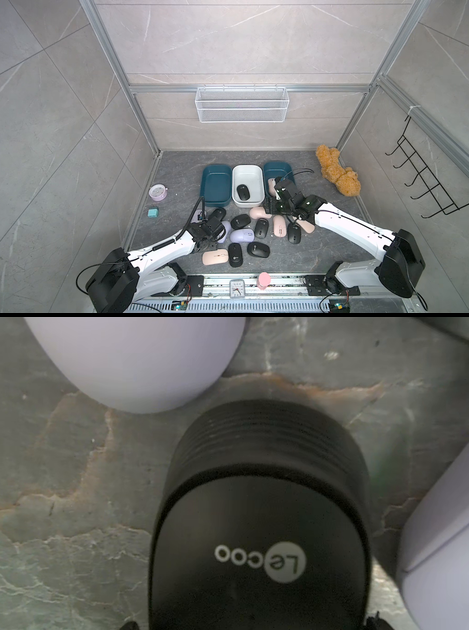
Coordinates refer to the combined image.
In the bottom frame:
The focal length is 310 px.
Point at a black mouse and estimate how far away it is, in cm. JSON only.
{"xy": [257, 540], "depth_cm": 7.0}
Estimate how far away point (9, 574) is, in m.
0.109
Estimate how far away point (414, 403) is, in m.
0.090
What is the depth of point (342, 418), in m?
0.092
